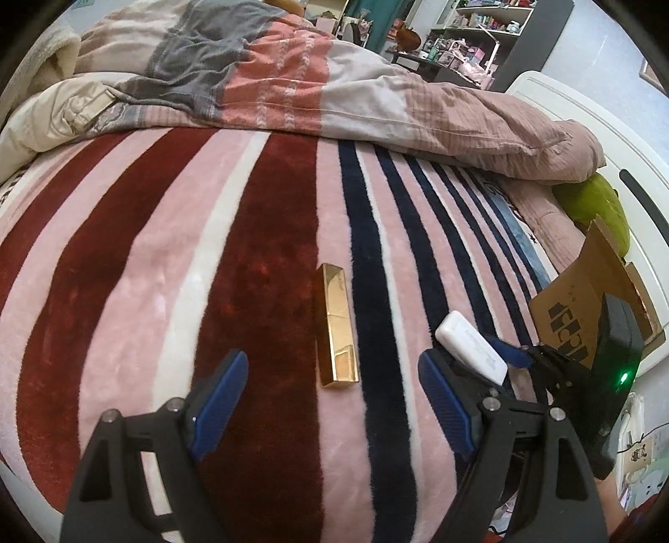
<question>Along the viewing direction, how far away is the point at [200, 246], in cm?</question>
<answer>~17.8 cm</answer>
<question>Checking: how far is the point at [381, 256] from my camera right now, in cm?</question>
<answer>~23.9 cm</answer>
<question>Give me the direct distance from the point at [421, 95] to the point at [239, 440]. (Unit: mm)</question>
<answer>~542 mm</answer>
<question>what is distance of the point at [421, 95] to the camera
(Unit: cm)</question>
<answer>~36.1 cm</answer>
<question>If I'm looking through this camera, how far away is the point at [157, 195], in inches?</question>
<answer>~7.5 in</answer>
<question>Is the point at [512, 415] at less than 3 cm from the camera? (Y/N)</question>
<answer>N</answer>
